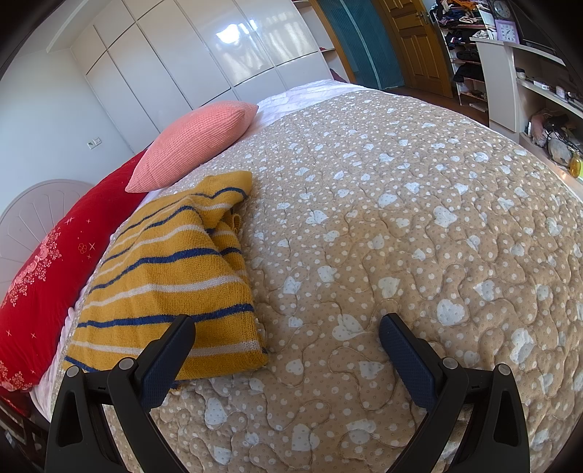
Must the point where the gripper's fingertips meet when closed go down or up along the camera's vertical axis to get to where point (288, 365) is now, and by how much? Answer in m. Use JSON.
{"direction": "down", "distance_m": 0.023}

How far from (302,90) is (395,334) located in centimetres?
97.6

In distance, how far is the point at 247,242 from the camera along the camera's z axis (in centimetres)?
19.0

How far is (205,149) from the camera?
19.19 inches

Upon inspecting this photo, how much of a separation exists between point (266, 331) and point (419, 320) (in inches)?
3.33

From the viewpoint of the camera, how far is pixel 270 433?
0.267ft

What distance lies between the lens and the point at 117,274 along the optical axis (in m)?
0.16

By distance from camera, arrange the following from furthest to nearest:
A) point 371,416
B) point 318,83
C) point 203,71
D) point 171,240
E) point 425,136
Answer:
point 203,71
point 318,83
point 425,136
point 171,240
point 371,416

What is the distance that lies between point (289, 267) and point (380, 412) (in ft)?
0.35

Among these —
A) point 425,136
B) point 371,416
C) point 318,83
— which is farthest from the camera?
point 318,83

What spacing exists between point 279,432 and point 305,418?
0.60 inches

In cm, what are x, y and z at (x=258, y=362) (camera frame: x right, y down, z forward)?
(-1.4, 5.6, 10.1)

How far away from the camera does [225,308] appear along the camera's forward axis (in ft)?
0.38

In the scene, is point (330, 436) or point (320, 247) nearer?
point (330, 436)

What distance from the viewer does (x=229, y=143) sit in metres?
0.51

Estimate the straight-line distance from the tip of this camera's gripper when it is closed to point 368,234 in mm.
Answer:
71

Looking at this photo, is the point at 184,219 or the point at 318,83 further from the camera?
the point at 318,83

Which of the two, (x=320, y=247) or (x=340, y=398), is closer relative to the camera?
(x=340, y=398)

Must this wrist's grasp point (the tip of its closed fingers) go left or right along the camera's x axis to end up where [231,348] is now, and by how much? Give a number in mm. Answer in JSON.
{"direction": "left", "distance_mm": 29}

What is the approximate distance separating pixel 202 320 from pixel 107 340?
91mm

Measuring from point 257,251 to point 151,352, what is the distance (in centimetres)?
11.8

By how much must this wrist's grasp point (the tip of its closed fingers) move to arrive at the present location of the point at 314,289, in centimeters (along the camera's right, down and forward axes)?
(1.6, -1.4, 0.2)

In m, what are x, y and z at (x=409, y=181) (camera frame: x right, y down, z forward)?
(0.096, -0.055, 0.150)

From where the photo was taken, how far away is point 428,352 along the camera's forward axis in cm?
6.6

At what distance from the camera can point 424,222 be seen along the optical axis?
121 mm

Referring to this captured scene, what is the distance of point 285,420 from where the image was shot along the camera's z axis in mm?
84

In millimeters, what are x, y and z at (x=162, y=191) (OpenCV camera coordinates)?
(-367, -178, 573)
